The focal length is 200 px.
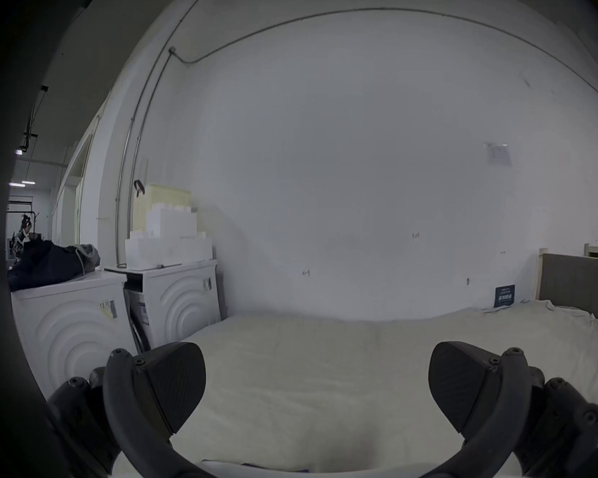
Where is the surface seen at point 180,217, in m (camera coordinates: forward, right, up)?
(1.085, -0.702, 0.131)

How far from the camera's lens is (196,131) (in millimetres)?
1540

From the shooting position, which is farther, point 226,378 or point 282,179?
point 282,179

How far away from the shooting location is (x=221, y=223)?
142.0 cm

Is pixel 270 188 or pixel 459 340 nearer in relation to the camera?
pixel 459 340

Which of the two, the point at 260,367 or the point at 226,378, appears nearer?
the point at 226,378

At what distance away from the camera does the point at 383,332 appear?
835mm

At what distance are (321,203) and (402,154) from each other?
1.868ft

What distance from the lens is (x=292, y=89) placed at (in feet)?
4.088

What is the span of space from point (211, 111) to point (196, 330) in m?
1.725

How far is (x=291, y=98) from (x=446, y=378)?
160.2cm

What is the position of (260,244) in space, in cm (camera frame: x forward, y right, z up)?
(131.7, -25.5, -3.4)

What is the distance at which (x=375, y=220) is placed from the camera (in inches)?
42.65

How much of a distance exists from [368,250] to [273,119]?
110.3 centimetres

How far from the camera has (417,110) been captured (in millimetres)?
975

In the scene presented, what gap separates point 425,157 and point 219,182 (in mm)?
1411

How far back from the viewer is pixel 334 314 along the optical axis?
115.0 centimetres

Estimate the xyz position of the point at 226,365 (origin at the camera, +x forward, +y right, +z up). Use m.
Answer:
(0.625, -0.274, -0.457)

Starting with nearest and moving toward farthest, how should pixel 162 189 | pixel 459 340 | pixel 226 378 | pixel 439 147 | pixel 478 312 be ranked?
pixel 226 378, pixel 459 340, pixel 478 312, pixel 439 147, pixel 162 189

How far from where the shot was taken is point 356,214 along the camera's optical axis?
1118mm

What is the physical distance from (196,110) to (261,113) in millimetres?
802

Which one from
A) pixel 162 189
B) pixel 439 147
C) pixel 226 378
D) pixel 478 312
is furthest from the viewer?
pixel 162 189

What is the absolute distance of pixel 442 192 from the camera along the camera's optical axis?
952 millimetres
